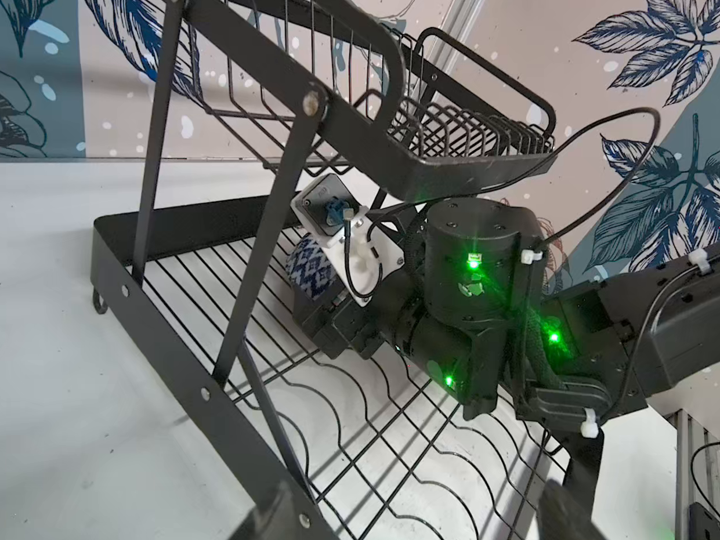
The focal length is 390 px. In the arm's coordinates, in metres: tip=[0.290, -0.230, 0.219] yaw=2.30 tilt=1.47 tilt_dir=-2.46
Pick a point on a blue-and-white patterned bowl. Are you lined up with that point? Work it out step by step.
Blue-and-white patterned bowl: pixel (310, 272)
Where the gripper would land if lowered vertically: below the picture
Error right in the picture ≈ -0.040 m
Error up in the picture ≈ 0.275 m
Picture right, in the arm's axes = (cos(yaw), sin(yaw)) = (cos(2.30), sin(2.30)) = (-0.666, 0.746)
Picture up, in the arm's axes = (-sin(yaw), cos(yaw)) = (-0.746, -0.666)
Move = error right × picture right + error up × picture up = -0.040 × (-0.666, 0.746) + 0.275 × (-0.746, -0.666) = (-0.179, -0.213) m
Target = tip + move = (0.290, -0.230) + (-0.179, -0.213) = (0.111, -0.443) m
Distance to move = √((-0.179)² + (-0.213)²) = 0.278 m
Lined up (within 0.02 m)? 0.278 ≥ 0.02, so no
